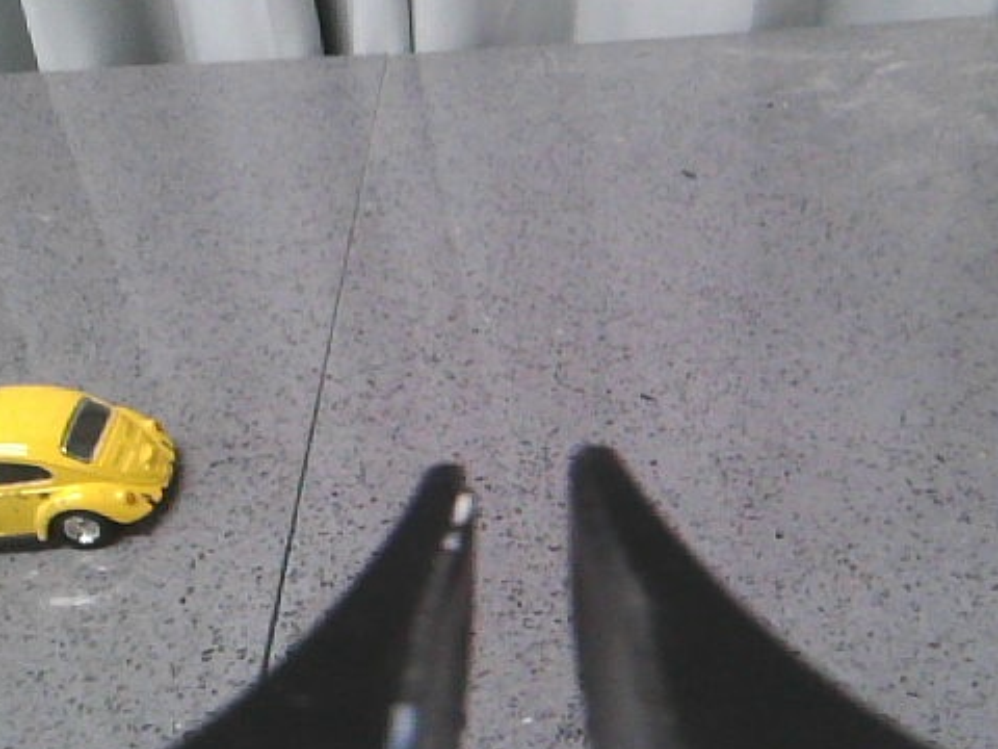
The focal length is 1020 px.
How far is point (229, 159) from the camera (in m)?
0.555
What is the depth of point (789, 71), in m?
0.613
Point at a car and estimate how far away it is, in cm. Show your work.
Pixel: (44, 462)
Edge pixels: (7, 388), (16, 535)
Apparent span = √((16 - 7)² + (535 - 388)²) = 147 px
Physical span ≈ 4.7 cm
Depth = focal length × physical span / apparent span = 1020 × 4.7 / 147 = 32.6 cm
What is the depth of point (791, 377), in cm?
38.2
